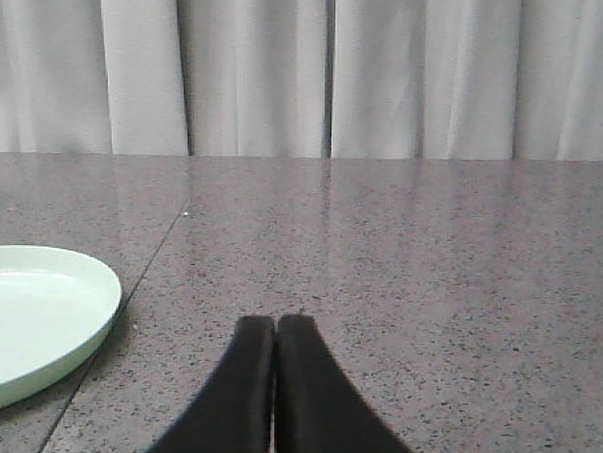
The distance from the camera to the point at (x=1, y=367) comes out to 33.9 cm.
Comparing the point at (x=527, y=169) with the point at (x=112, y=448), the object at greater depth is the point at (x=527, y=169).
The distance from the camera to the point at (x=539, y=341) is 37.3 cm.
